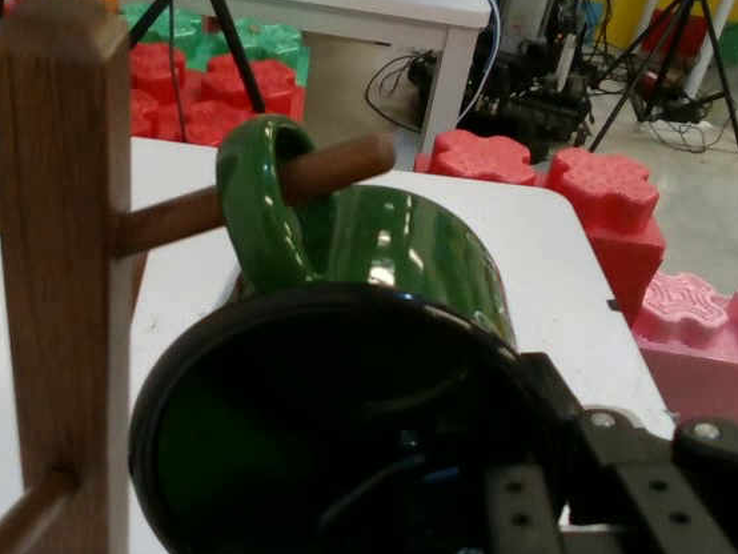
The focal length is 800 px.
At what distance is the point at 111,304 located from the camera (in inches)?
7.27

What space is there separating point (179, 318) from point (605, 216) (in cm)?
56.7

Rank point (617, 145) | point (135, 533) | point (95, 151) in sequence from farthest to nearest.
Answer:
point (617, 145), point (135, 533), point (95, 151)

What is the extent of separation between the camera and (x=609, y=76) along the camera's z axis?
2827mm

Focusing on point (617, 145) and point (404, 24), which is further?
point (617, 145)

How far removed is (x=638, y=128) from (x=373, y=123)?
90.0 cm

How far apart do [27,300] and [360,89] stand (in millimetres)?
2327

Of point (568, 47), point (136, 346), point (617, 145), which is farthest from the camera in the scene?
point (617, 145)

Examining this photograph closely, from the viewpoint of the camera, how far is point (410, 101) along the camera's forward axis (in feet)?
7.919

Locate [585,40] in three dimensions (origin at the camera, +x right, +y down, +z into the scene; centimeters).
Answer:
(73.2, -80.2, 272.2)

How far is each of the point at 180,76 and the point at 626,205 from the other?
0.607 m

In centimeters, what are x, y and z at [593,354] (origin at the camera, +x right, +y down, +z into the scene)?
(17.1, 6.0, 61.8)

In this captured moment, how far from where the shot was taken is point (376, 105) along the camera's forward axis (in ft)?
7.710

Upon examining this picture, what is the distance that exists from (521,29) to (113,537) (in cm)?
212.5

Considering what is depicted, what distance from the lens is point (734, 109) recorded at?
237.9cm

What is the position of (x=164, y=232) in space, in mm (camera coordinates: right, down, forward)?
(-44, -10, 174)

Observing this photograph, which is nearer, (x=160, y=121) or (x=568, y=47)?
(x=160, y=121)

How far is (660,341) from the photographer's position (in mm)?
1055

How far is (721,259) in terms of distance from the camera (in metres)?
1.968

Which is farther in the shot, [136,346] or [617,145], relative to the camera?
[617,145]

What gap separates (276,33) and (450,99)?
12.71 inches

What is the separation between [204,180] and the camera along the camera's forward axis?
0.747 meters

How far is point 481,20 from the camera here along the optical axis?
50.65 inches
